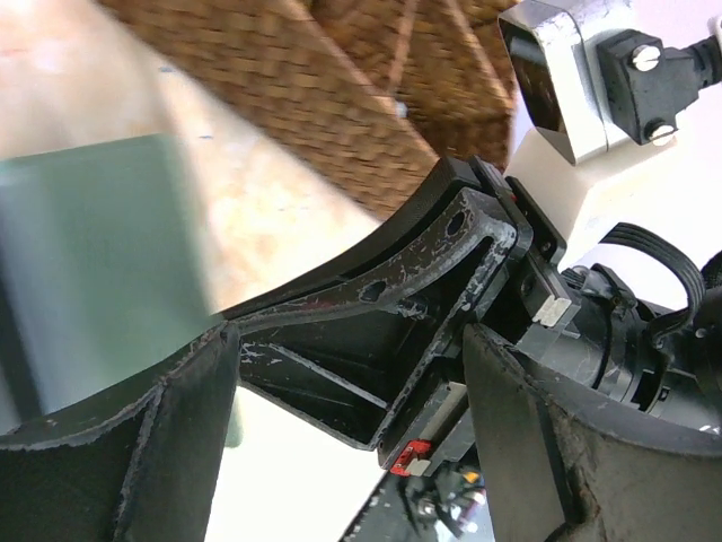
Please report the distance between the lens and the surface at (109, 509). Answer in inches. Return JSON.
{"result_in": 2.7}
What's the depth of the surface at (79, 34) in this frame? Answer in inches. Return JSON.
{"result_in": 7.4}
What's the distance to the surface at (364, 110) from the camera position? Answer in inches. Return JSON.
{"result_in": 8.9}
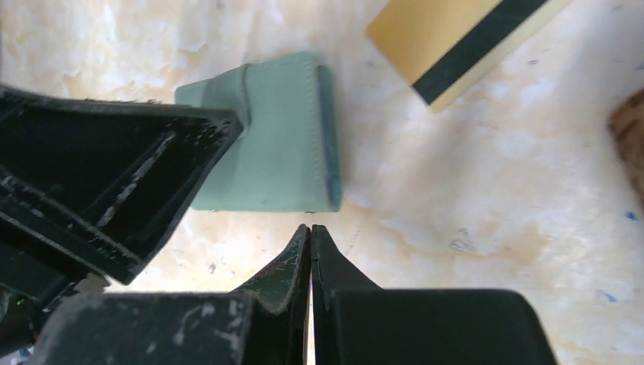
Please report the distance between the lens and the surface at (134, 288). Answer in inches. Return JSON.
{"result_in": 11.6}
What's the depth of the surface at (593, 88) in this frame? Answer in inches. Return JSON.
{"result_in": 4.8}
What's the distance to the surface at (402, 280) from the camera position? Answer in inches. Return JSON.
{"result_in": 6.8}
